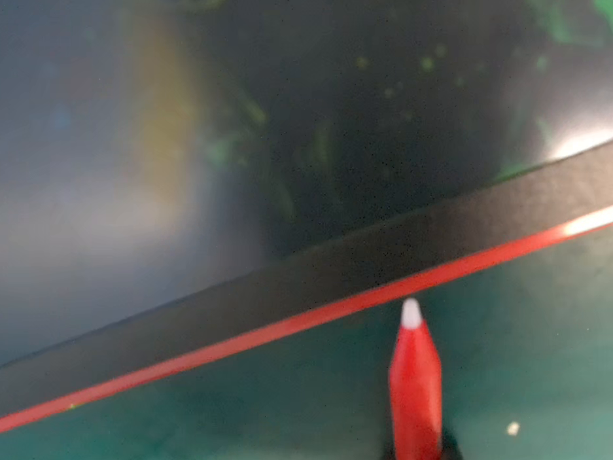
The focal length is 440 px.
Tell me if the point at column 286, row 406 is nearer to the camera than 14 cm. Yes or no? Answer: Yes
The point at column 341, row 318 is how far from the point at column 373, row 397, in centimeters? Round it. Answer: 2 cm
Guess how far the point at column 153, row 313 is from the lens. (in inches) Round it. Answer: 3 in
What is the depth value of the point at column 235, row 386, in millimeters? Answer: 90 mm
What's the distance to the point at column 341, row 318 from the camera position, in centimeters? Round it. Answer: 8 cm
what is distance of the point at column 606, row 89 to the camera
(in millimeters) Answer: 47 mm
